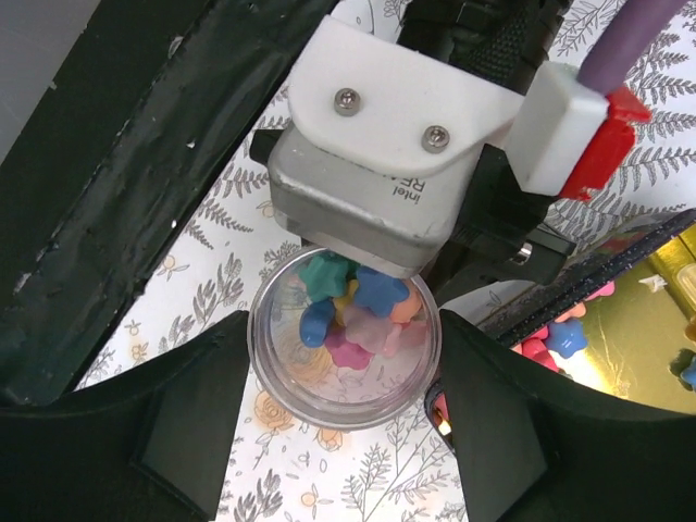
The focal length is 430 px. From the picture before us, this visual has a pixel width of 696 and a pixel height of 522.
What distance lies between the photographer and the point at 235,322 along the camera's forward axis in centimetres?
13.0

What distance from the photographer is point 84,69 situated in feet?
0.88

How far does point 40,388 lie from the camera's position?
11.51 inches

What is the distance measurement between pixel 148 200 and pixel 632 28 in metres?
0.27

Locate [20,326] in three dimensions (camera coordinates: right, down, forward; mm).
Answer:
(-224, 42, 288)

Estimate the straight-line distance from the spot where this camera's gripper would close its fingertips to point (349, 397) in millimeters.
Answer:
28

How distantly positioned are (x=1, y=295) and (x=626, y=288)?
39.6cm

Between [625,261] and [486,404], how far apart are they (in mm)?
149

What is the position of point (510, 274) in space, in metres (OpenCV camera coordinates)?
(0.057, 0.003, 0.150)

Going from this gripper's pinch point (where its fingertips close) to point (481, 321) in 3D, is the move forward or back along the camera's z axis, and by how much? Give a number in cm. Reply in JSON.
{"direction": "forward", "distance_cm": 10.8}

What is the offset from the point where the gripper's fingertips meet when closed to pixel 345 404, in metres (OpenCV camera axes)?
(0.000, 0.029, -0.001)

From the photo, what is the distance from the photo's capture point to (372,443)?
0.27m

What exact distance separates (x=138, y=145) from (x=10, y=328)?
0.510 ft

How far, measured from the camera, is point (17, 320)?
0.29 metres

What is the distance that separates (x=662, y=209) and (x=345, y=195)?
0.794ft

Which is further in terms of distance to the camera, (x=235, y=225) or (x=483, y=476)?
(x=235, y=225)

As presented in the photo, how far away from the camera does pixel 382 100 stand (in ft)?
0.29

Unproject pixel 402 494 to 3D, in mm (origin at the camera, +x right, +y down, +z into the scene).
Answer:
(35, 146, 271)

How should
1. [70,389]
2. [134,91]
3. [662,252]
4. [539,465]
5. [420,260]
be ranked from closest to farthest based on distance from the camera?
[539,465] → [420,260] → [662,252] → [134,91] → [70,389]

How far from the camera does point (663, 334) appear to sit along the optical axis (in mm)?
244

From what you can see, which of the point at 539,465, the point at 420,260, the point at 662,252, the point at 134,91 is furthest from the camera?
the point at 134,91

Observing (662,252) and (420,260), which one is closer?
(420,260)

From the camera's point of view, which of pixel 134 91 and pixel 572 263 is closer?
pixel 572 263

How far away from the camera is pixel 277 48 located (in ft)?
0.84

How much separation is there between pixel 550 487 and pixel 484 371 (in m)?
0.03

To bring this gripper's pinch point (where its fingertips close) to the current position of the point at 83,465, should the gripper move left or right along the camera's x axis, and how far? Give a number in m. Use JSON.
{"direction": "left", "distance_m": 0.033}

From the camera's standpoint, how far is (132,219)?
0.27 m
